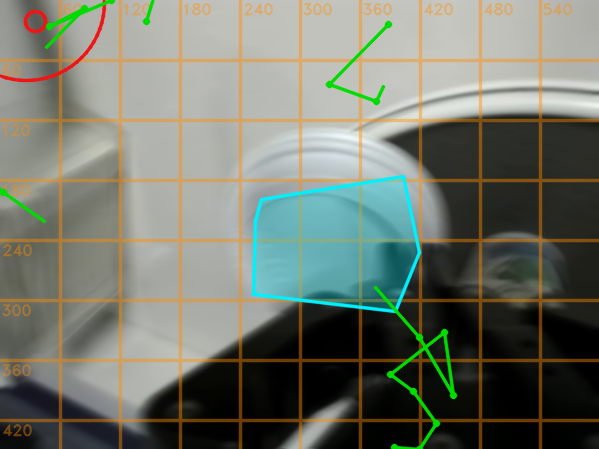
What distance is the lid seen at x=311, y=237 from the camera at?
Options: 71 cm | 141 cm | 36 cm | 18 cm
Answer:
18 cm
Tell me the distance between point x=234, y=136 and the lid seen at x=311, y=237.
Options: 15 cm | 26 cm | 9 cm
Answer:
26 cm
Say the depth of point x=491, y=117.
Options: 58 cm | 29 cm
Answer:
29 cm
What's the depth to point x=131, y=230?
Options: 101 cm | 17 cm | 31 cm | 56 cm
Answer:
56 cm
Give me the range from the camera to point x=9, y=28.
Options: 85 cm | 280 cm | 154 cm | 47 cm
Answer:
47 cm
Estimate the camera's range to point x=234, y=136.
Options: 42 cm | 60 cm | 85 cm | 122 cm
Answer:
42 cm
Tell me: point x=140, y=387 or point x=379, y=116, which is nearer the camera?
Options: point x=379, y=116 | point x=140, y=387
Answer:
point x=379, y=116
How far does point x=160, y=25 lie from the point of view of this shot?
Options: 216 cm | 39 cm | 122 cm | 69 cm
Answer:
39 cm
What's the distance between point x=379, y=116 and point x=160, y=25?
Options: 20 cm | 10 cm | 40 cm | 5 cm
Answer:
20 cm
